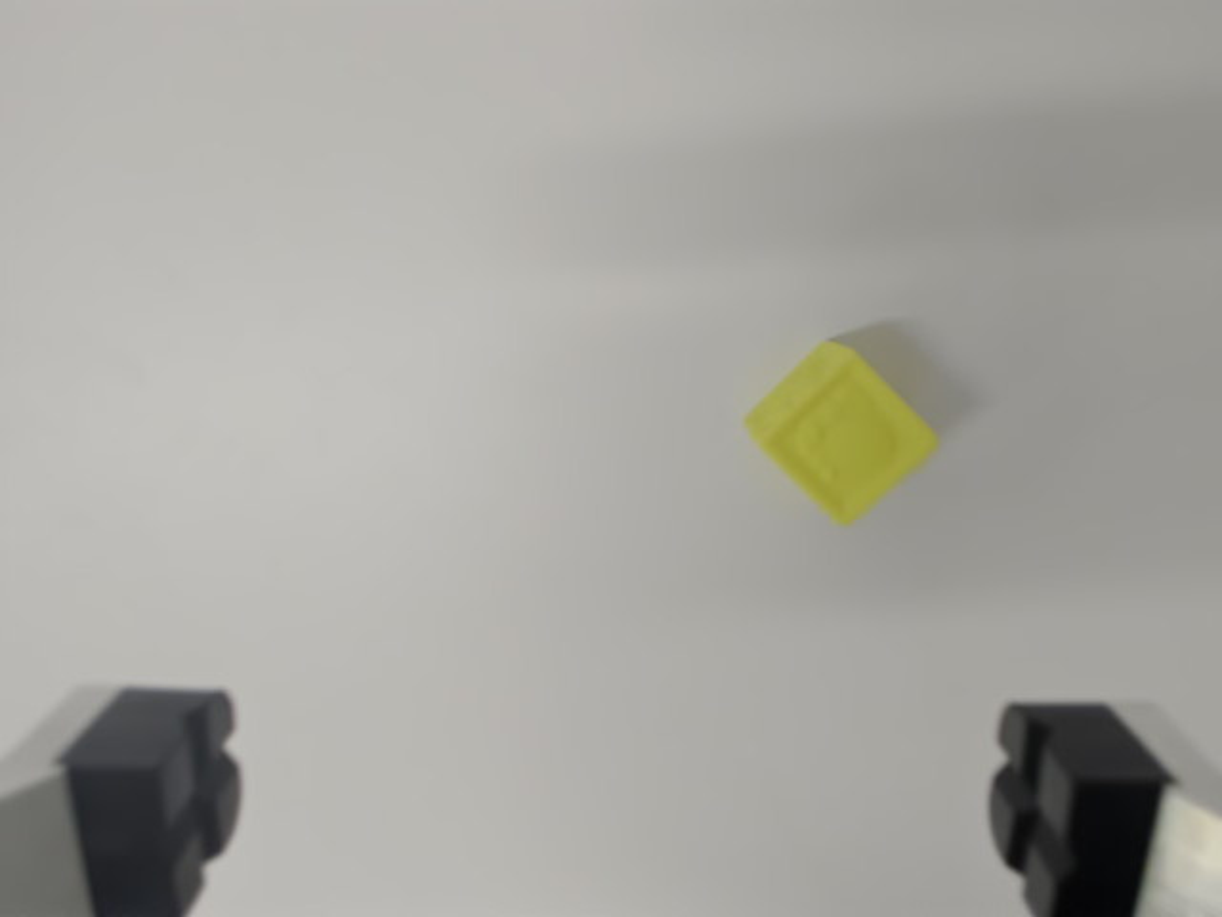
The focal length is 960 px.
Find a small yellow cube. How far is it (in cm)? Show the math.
Location: (833, 425)
Endpoints: (787, 377), (895, 485)
Size in pixels = sqrt((895 - 787)^2 + (485 - 377)^2) = 153 px
Physical size ≈ 6.7 cm
Depth = focal length * physical size / size in pixels = 960 * 6.7 / 153 = 42.0 cm
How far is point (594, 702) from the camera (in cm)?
47.7
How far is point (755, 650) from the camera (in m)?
0.471
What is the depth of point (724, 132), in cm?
42.2
